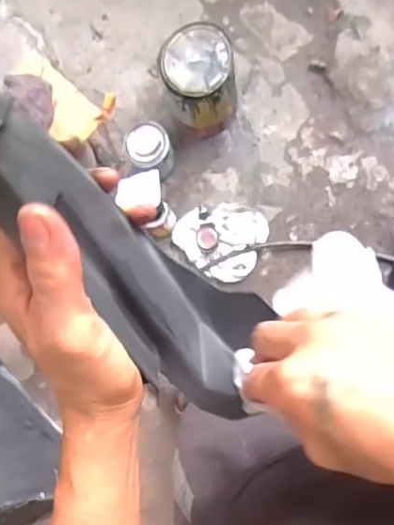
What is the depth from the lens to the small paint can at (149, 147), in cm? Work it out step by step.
Edge pixels: (160, 125), (161, 179)
True size across the view ≈ 12.9 cm
Size in pixels = √((161 − 160)² + (179 − 125)²) = 54 px
Focal length ≈ 530 px
Depth = focal length × true size / size in pixels = 530 × 12.9 / 54 = 126.6 cm
